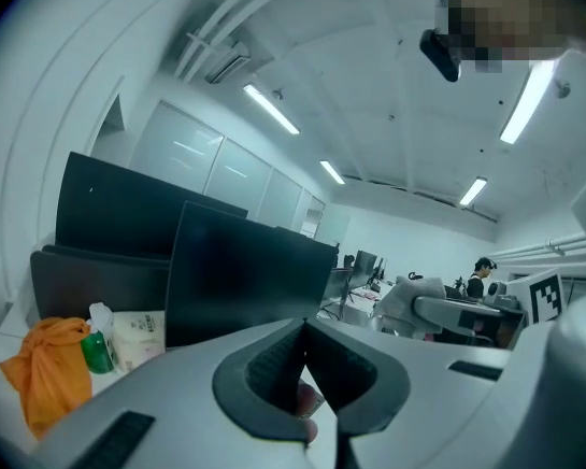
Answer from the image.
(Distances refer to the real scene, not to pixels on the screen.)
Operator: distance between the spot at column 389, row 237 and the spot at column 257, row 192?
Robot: 3.76 m
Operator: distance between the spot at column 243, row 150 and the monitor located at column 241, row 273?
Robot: 3.06 m
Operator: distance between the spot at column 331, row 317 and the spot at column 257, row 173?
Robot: 3.01 m
